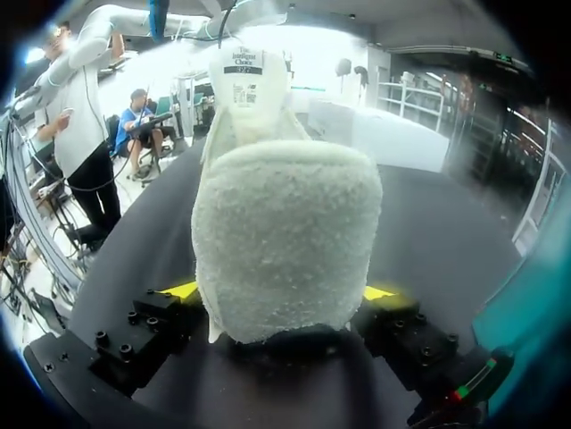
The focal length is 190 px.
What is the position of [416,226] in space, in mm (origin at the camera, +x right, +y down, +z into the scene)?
(170, 14, 190)

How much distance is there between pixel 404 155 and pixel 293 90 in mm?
813

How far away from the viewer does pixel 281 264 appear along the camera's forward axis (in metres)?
0.05

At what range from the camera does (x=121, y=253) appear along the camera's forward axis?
0.15 m

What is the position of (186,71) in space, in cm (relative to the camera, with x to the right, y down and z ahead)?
(-89.7, -137.1, 124.4)

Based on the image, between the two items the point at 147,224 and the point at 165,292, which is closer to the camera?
the point at 165,292

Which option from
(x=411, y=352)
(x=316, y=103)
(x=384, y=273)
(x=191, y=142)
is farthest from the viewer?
(x=191, y=142)

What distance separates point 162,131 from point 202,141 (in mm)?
2244

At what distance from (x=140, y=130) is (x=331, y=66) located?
4025mm

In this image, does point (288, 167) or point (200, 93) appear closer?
point (288, 167)

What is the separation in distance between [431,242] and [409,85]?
4.18m

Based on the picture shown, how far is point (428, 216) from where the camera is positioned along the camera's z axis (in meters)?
0.21

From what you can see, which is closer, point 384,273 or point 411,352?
point 411,352

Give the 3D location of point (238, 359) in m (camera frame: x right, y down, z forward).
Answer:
(-0.025, 0.088, 0.089)

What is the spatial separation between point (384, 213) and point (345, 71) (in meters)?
4.59

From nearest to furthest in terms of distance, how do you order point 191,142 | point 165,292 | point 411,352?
point 411,352 → point 165,292 → point 191,142

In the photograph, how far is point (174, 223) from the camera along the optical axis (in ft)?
0.63

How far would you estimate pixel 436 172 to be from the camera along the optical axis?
351 mm

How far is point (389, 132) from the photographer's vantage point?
296mm

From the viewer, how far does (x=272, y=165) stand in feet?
0.15

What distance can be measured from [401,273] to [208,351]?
0.548 feet

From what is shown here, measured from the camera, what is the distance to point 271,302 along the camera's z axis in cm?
5.7

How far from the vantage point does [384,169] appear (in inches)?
12.72
